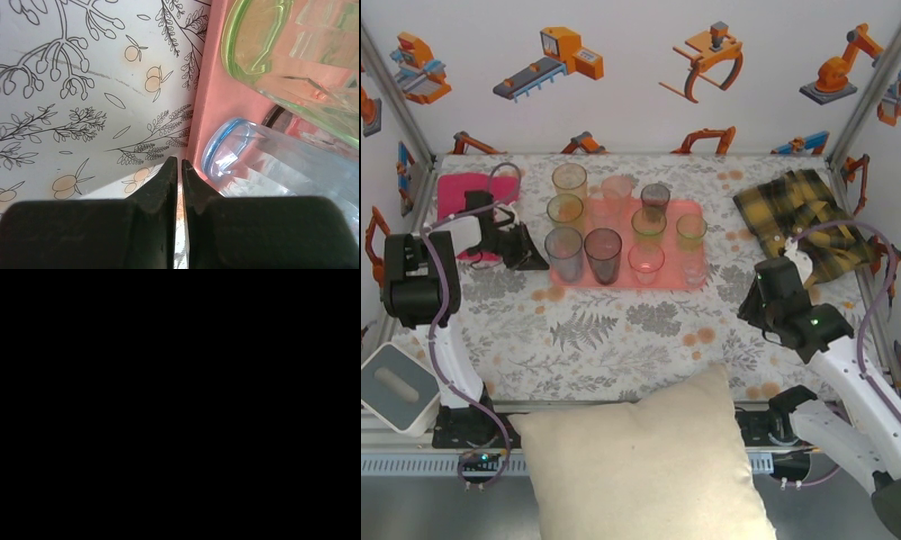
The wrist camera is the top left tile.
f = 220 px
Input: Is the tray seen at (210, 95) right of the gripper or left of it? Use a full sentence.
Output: To reach the tray seen at (210, 95), the hand has to go right.
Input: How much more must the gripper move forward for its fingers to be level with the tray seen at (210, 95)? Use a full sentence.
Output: In the pointing direction, the distance still to close between the jaws and the tray seen at (210, 95) is 0.033 m.
